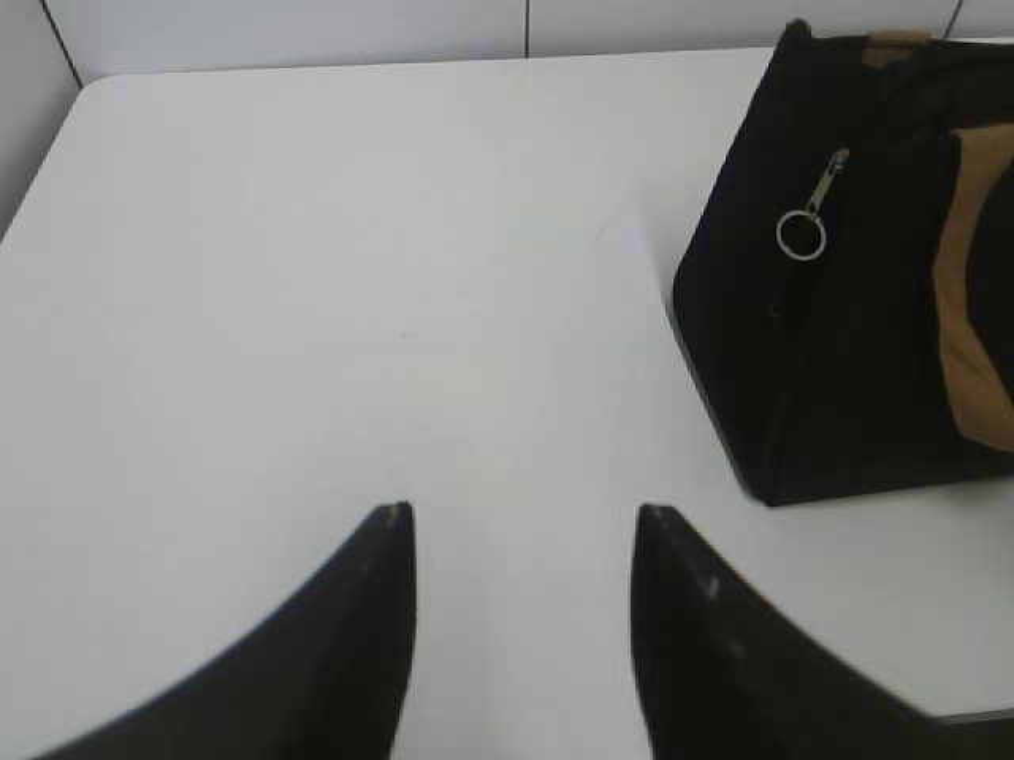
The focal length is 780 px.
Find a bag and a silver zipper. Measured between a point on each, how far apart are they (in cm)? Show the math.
Bag: pixel (843, 288), depth ≈ 32.7 cm
Silver zipper: pixel (840, 157), depth ≈ 32.0 cm
Gap in the image plane ≈ 5.3 cm
Depth gap = 32.7 - 32.0 = 0.7 cm
Total distance = sqrt(gap in the image plane^2 + depth gap^2) = sqrt(5.3^2 + 0.7^2) = 5.3 cm
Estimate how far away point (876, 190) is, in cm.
30.5
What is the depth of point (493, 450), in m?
0.412
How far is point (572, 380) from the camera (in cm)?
44.7
